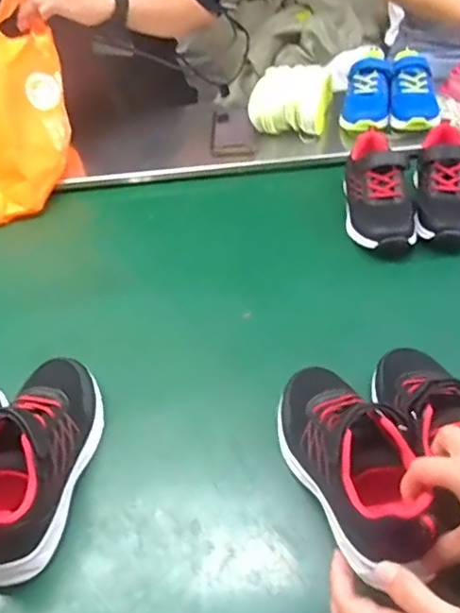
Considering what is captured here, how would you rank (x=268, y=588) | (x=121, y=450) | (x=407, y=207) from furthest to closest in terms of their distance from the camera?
1. (x=407, y=207)
2. (x=121, y=450)
3. (x=268, y=588)

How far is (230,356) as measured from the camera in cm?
66.6

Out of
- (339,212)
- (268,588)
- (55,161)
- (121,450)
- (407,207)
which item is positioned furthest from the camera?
(55,161)

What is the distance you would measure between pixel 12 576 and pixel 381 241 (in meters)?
0.539

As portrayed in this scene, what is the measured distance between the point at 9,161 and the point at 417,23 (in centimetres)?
74.2

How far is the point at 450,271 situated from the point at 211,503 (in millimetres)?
441

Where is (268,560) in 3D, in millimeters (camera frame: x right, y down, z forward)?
(32, 211, 470)

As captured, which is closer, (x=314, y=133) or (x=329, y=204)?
(x=329, y=204)

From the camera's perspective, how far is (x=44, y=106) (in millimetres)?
883

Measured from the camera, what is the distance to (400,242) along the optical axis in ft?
2.356

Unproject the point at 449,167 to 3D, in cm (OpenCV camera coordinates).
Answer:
(29.2, -18.4, 75.6)

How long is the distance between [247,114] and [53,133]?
1.029ft

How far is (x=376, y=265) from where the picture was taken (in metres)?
0.745

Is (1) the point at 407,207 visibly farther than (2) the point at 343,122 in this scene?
No

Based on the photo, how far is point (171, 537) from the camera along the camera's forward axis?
49.2 centimetres

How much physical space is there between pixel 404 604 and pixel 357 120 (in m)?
0.761

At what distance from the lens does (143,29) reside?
0.955 m

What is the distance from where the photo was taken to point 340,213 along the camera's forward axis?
31.53 inches

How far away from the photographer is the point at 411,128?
34.91 inches

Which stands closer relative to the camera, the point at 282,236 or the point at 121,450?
the point at 121,450

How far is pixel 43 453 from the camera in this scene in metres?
0.495

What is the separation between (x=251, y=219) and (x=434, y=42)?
0.559m

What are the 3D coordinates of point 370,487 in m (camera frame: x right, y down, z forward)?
(0.112, 0.144, 0.449)
